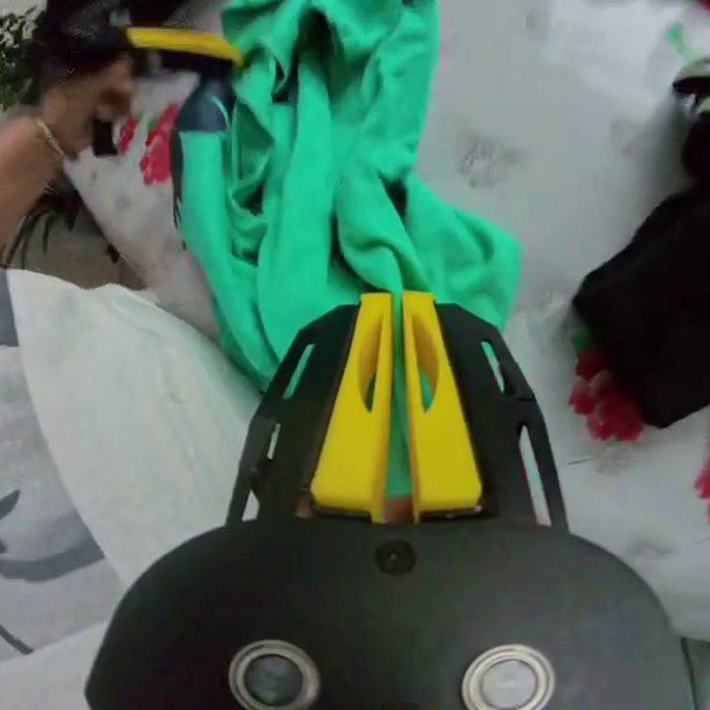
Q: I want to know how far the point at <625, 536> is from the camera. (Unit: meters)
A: 0.265 meters
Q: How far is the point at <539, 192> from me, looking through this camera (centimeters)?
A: 24.1 centimeters
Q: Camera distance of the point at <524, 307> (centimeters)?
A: 27.4 centimeters
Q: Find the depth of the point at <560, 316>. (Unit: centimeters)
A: 26.3 centimeters
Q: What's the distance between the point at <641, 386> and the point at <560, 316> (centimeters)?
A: 9.8 centimeters
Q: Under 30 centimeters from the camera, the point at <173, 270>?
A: no
